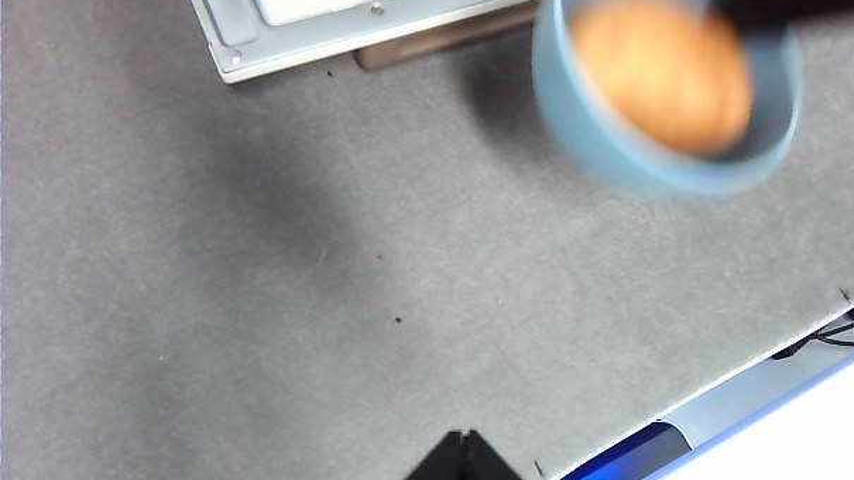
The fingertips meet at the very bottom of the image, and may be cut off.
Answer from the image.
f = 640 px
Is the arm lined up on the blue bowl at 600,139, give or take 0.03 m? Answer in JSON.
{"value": false}
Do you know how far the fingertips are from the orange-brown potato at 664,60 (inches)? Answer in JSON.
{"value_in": 8.5}
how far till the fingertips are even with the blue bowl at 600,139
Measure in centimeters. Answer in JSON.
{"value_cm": 16.6}
